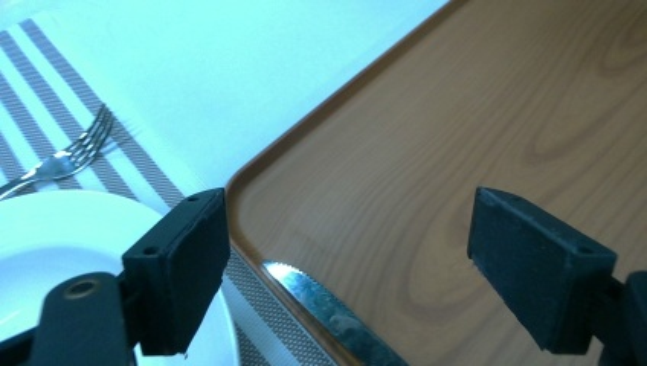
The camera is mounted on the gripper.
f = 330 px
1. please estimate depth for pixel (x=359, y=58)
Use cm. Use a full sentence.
Along the camera's viewing axis, pixel (x=359, y=58) is 26.1 centimetres out.
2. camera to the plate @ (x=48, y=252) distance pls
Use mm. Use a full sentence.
The depth of the plate @ (x=48, y=252) is 170 millimetres.
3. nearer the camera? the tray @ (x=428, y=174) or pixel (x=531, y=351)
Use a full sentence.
Comparing the tray @ (x=428, y=174) and pixel (x=531, y=351), the smaller distance from the camera belongs to pixel (x=531, y=351).
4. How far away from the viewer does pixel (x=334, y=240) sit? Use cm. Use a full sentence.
From where the picture was taken, pixel (x=334, y=240) is about 18.8 centimetres away.
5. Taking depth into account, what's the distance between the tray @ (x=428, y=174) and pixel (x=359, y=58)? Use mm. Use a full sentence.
Going straight from the tray @ (x=428, y=174) to pixel (x=359, y=58) covers 115 millimetres.
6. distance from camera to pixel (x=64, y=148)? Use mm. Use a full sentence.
From the viewpoint of this photo, pixel (x=64, y=148) is 230 millimetres away.
